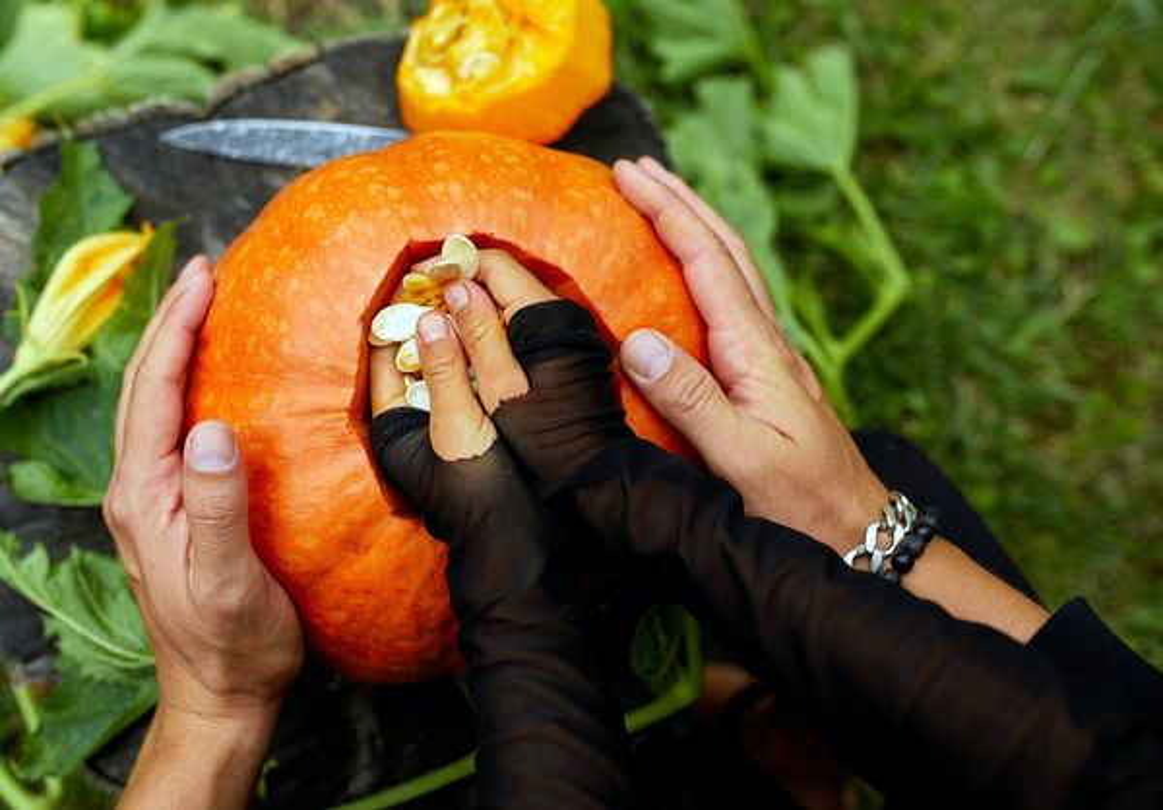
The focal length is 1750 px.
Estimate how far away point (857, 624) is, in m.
0.83
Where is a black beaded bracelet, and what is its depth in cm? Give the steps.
Location: (911, 545)
Endpoints: (888, 580), (937, 508)
Size in the image = √((937 - 888)² + (580 - 508)²) = 87 px
Physical size ≈ 4.8 cm
Depth = focal length × physical size / size in the image = 1750 × 4.8 / 87 = 96.6 cm
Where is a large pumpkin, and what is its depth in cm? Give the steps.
Location: (322, 361)
Endpoints: (280, 578), (516, 140)
Size in the image = √((516 - 280)² + (578 - 140)²) = 498 px
Physical size ≈ 27.2 cm
Depth = focal length × physical size / size in the image = 1750 × 27.2 / 498 = 95.6 cm
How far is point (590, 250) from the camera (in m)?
0.97
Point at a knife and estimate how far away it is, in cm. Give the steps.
Location: (280, 140)
Endpoints: (159, 138), (408, 136)
Size in the image = √((408 - 159)² + (138 - 136)²) = 249 px
Physical size ≈ 17.1 cm
Depth = focal length × physical size / size in the image = 1750 × 17.1 / 249 = 120.2 cm
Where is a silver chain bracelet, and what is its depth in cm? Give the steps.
Location: (888, 528)
Endpoints: (857, 566), (908, 498)
Size in the image = √((908 - 857)² + (566 - 498)²) = 85 px
Physical size ≈ 4.8 cm
Depth = focal length × physical size / size in the image = 1750 × 4.8 / 85 = 98.8 cm
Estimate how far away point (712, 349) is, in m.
1.00
